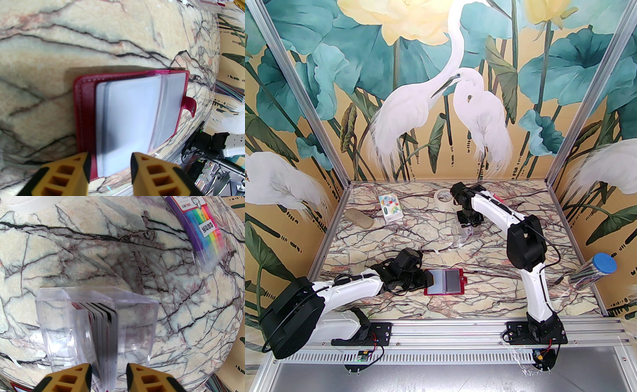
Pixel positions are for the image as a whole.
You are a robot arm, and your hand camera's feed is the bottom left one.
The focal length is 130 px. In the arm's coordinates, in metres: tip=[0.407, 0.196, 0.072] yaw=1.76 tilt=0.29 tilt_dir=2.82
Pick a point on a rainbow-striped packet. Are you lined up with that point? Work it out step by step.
Rainbow-striped packet: pixel (202, 230)
Going straight down, the gripper lands at: (104, 322)
Gap right in the picture: about 0.148 m
Gap up in the picture: about 0.131 m
Picture right, in the arm's axes = (cos(yaw), sin(yaw)) = (cos(1.76), sin(1.76)) = (-0.188, 0.982)
Picture up, in the arm's axes = (-sin(yaw), cos(yaw)) = (-0.982, -0.188)
Move = gap right * picture right + gap up * picture up = 0.148 * (-0.188, 0.982) + 0.131 * (-0.982, -0.188) = (-0.156, 0.121) m
Goal = tip + move = (0.407, 0.196) + (-0.156, 0.121) = (0.251, 0.317) m
Length of the move = sqrt((-0.156)^2 + 0.121^2) = 0.197 m
Lined up (within 0.02 m)? 0.197 >= 0.02, so no
